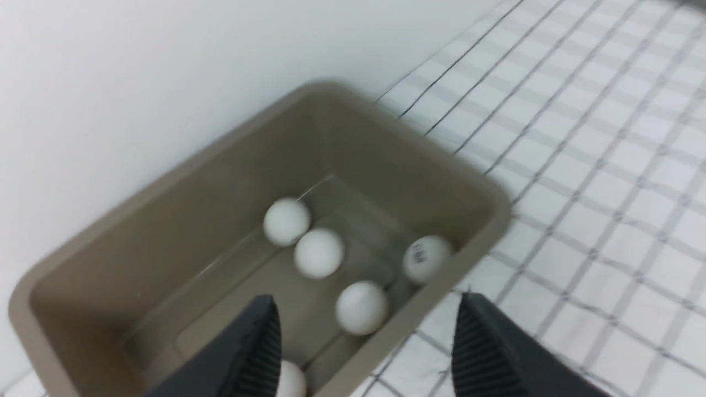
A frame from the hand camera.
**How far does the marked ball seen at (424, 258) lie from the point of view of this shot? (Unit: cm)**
38.7 centimeters

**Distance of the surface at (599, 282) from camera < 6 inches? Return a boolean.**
false

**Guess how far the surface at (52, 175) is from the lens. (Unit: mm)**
322 millimeters

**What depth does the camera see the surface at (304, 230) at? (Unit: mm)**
425 millimeters

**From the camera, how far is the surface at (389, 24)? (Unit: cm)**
46.6 centimeters

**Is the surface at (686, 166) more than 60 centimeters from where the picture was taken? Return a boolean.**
false

